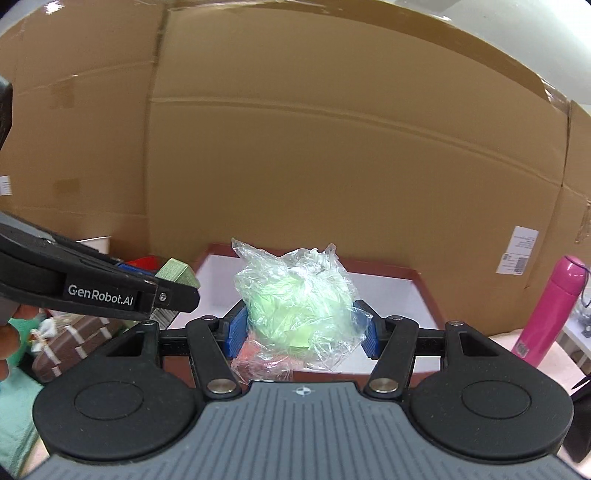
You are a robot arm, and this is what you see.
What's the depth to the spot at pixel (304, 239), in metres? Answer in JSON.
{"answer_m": 0.365}
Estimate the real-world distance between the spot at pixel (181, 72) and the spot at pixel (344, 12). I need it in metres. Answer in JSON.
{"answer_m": 0.217}
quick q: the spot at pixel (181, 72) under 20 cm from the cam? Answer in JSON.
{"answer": false}
